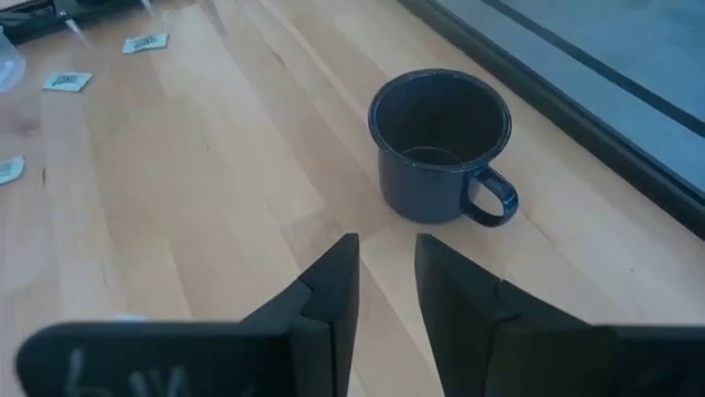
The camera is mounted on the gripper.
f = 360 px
Is the gripper lined up with the black mug to within 0.03 m? Yes or no?
Answer: no
What forward distance along the approach axis separates the fingertips from the black mug (m)?
Answer: 0.228
